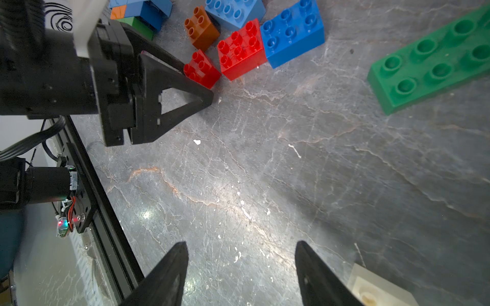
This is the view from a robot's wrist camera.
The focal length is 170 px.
On a round trip from its current spot to the blue brick @ (x=293, y=33) and back, does the gripper's outbound leg head left in the camera view?
=> No.
If the green brick @ (x=427, y=67) were turned to face the blue brick @ (x=293, y=33), would it be facing to the right or left in the photo?
=> Left.
